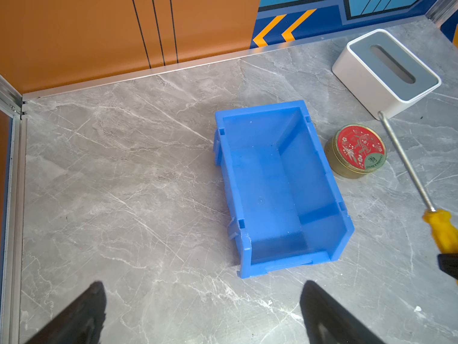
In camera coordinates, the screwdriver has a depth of 177 mm.
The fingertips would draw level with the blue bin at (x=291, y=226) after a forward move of 235 mm.
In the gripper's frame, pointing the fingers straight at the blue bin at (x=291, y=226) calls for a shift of 164 mm to the right and 158 mm down.
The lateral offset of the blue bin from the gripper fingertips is 164 mm to the right.
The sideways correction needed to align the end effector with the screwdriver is 209 mm to the right.
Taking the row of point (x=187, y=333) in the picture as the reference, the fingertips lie above it.
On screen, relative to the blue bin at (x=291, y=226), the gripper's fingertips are lower.
